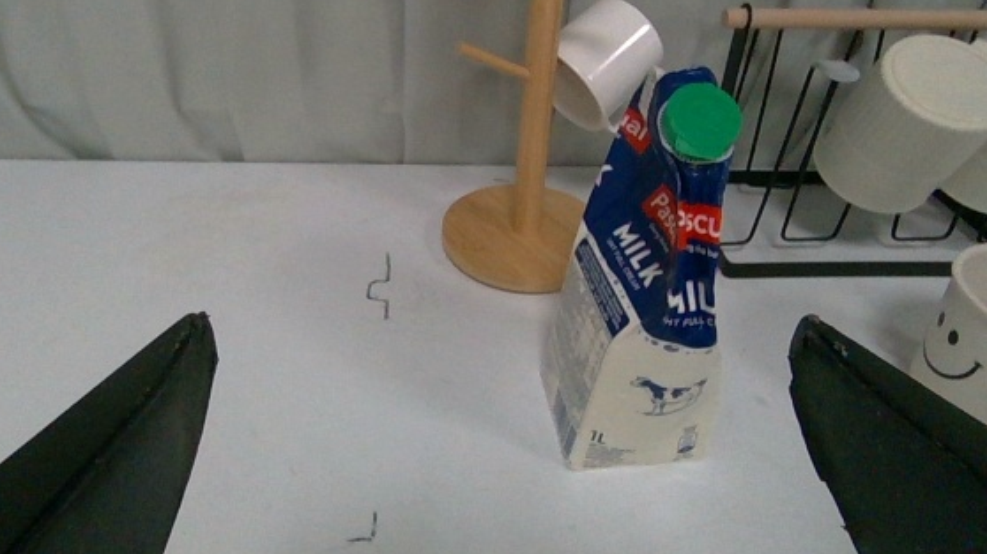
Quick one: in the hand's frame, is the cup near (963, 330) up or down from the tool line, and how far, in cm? Shift 18.6 cm down.
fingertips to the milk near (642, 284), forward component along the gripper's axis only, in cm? About 17.8 cm, forward only.
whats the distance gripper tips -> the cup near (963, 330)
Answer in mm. About 387 mm.
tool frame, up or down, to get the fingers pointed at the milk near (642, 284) Shift down.
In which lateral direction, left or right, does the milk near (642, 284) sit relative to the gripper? Looks like right.
